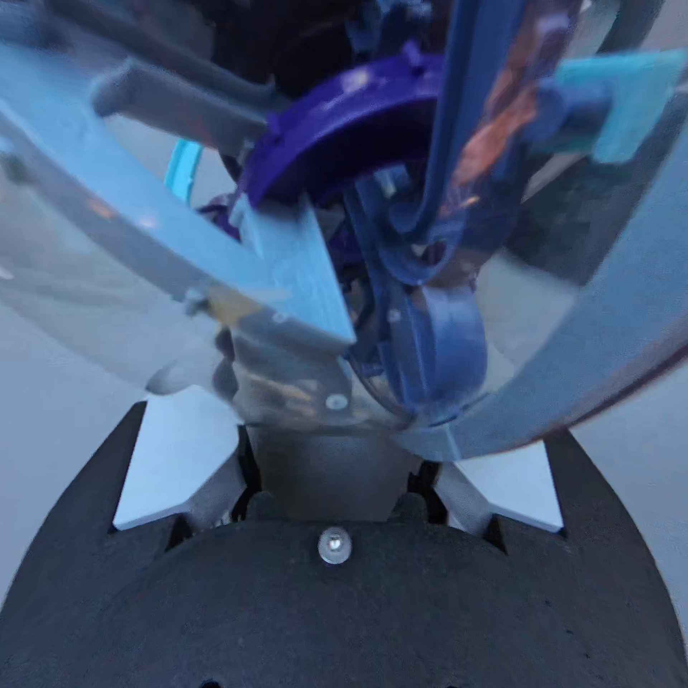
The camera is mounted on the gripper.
Prompt: I'd like the distance from the camera to the surface at (x=586, y=676).
[1] 2 cm [2] 4 cm
Response: 2

Prompt: closer one? the surface at (x=10, y=352) / the surface at (x=193, y=592)
[1] the surface at (x=10, y=352) [2] the surface at (x=193, y=592)
Response: 2

Prompt: Quick check: how far is the surface at (x=116, y=629) from the surface at (x=193, y=592)? No need to be exact.
Response: 1 cm

Prompt: Estimate depth: the surface at (x=60, y=419).
[1] 9 cm [2] 23 cm [3] 15 cm
Response: 3

